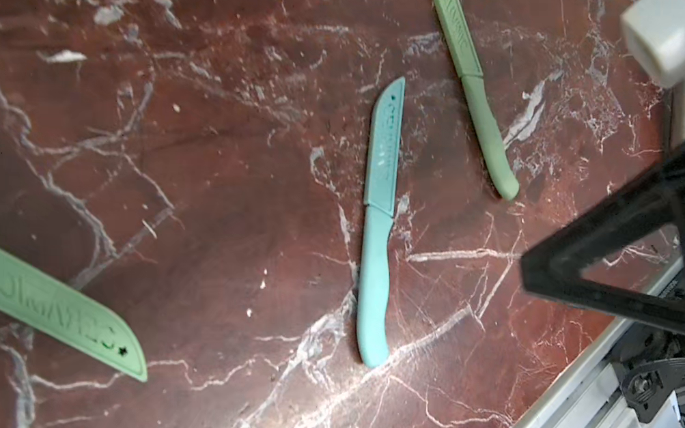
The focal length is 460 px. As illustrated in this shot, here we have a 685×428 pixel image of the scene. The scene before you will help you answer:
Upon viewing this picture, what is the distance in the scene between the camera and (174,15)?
252 millimetres

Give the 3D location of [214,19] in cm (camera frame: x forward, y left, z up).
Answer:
(26.1, 6.5, 9.5)

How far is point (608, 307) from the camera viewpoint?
0.517 feet

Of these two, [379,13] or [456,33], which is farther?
[456,33]

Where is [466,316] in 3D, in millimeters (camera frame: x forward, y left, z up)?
(305, -87, -67)

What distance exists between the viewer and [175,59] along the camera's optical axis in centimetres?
24.9

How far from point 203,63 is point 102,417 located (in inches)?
6.57

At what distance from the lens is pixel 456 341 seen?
299mm

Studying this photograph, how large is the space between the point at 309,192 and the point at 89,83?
0.11 metres

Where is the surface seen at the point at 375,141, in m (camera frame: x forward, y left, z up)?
(0.288, -0.023, 0.041)

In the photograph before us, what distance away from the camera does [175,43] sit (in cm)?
25.1

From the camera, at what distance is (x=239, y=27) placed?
26.7 centimetres

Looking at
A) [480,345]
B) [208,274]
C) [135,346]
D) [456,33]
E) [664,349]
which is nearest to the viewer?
[135,346]

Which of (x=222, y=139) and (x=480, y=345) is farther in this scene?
(x=480, y=345)

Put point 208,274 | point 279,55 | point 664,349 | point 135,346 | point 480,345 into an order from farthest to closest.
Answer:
point 664,349
point 480,345
point 279,55
point 208,274
point 135,346

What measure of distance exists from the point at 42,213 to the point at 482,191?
0.26 metres

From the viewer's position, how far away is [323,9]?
0.29 m

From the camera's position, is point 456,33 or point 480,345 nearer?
point 480,345

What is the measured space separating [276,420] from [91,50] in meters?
0.19

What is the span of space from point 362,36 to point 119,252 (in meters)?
0.18

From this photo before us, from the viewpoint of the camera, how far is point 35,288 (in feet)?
0.67

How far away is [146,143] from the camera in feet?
0.78

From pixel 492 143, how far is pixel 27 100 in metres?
0.27
